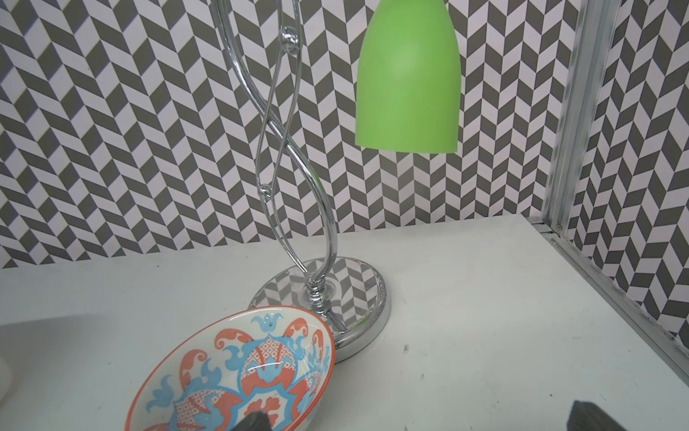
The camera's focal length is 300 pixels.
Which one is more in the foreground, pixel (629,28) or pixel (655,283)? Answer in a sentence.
I'd say pixel (655,283).
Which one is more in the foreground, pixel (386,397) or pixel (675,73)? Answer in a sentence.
I'd say pixel (386,397).
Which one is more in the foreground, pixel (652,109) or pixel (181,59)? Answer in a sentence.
I'd say pixel (652,109).
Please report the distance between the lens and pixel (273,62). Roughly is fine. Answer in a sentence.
The depth is 417 mm.
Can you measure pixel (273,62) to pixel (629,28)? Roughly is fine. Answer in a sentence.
The distance is about 434 mm.
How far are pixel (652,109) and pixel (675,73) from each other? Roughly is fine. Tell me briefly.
Just about 37 mm.
